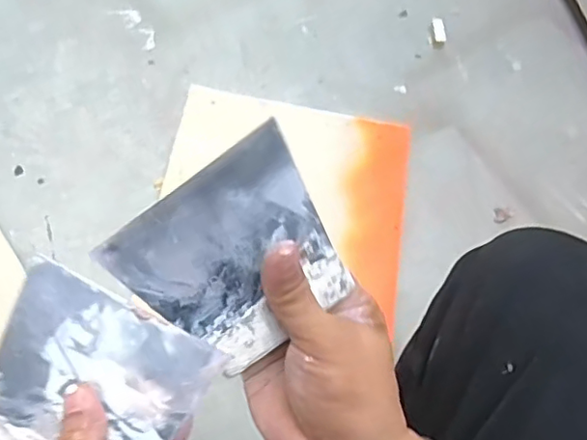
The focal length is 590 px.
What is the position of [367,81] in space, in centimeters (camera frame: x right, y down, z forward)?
(12.3, -23.7, 109.1)

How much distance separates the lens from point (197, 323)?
12.14 inches

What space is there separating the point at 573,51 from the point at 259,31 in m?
0.578

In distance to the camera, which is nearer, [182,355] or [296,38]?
[182,355]

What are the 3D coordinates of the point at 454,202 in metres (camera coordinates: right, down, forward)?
(0.249, -0.023, 0.975)

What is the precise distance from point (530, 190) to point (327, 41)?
436 millimetres

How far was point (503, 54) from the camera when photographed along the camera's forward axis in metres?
1.170

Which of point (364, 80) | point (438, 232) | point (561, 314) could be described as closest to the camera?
point (561, 314)

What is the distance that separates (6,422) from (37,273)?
0.246ft

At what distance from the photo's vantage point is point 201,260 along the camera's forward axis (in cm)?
30.4

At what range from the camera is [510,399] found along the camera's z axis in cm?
42.1

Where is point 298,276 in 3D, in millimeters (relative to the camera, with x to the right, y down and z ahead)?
(2, 29, 295)

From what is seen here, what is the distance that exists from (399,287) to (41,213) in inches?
21.57

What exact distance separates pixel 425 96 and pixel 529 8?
310 mm

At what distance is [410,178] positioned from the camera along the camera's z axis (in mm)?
981

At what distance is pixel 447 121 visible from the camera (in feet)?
3.490

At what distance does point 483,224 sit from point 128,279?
771 millimetres

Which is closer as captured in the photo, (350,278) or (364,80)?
(350,278)

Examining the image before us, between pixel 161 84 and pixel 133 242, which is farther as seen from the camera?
pixel 161 84

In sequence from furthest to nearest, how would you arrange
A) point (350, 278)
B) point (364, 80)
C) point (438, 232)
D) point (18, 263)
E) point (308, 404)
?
point (364, 80) > point (438, 232) > point (18, 263) > point (350, 278) > point (308, 404)

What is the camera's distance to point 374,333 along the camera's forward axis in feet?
1.021

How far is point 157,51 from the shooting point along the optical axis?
1.050 metres

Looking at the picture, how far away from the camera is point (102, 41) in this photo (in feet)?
3.411
